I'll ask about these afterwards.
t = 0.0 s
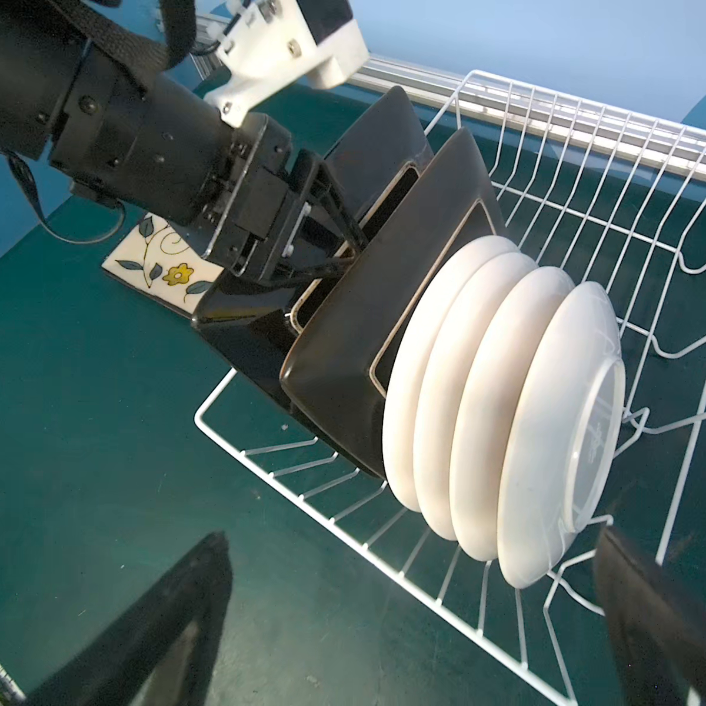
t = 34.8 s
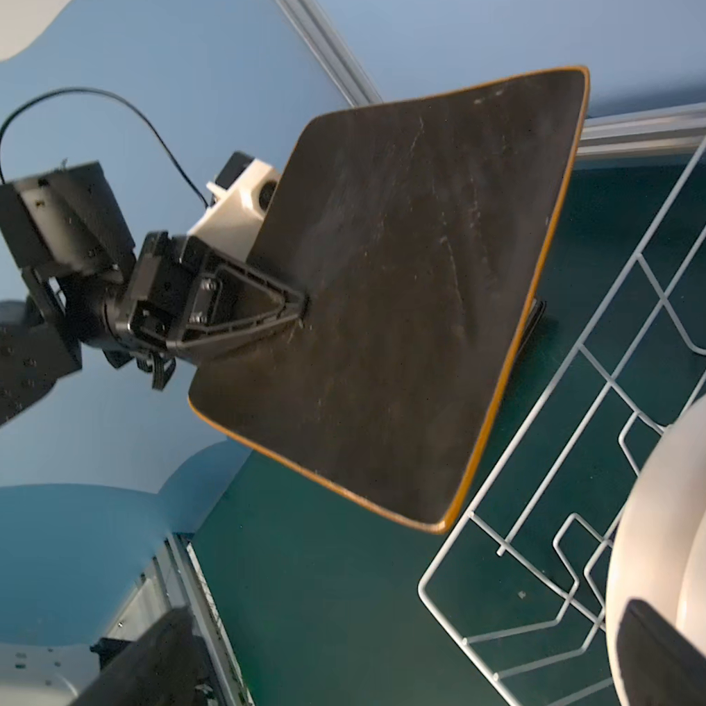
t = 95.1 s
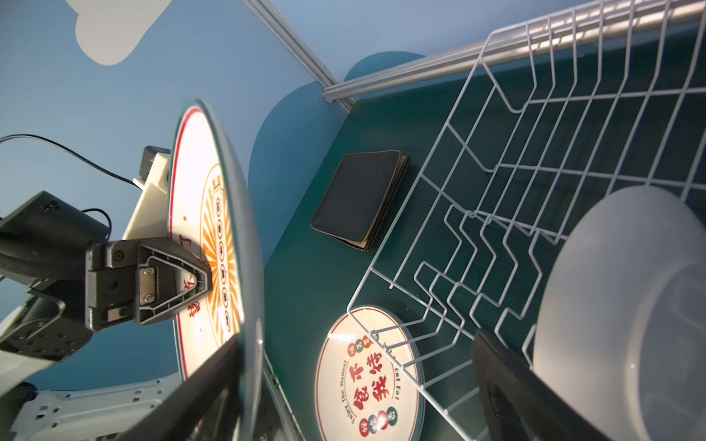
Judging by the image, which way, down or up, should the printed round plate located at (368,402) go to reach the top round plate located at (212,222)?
up
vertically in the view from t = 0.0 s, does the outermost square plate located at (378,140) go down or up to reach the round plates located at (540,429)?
down
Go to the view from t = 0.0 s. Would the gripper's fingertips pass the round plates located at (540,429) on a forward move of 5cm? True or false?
false
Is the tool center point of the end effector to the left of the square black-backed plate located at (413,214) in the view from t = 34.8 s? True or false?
true
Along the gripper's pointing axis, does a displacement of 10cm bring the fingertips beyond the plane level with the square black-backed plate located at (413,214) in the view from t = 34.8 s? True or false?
false
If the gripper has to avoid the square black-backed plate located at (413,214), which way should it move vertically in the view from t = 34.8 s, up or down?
down
